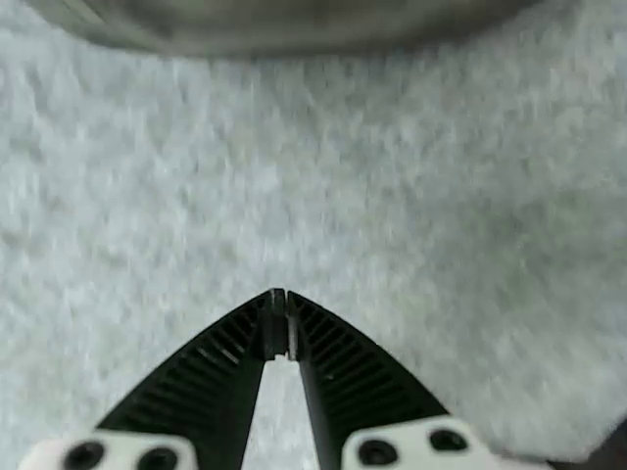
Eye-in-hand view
Find the depth of the spot at (268, 168). Use metres. Number only.
Answer:
0.18
Identify whichever of the spot at (162, 450) and the spot at (619, 223) lies farther from the camera.
Answer:
spot at (619, 223)
Tell me how far into the scene the spot at (198, 100) sits, measured from the camera. Use metres. Number only.
Answer:
0.18
how far away is the spot at (18, 156) from the camera in this shot
Use metres. Number only.
Answer:
0.19
Give me the range from the camera to the spot at (483, 425). Use metres. Number only.
Answer:
0.21
Camera-to-spot at (531, 444) range in metres? Number only.
Answer:
0.21
